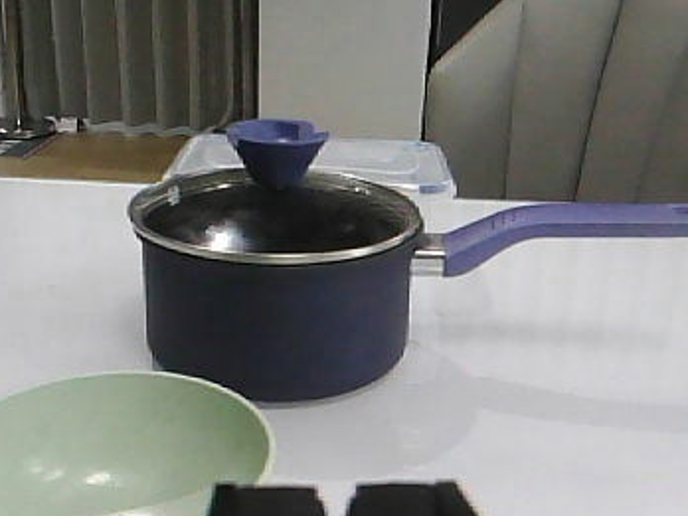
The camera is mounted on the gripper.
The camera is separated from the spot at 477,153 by 163.6 centimetres.
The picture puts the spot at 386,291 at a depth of 54.8 centimetres.
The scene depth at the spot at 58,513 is 43.9 centimetres.
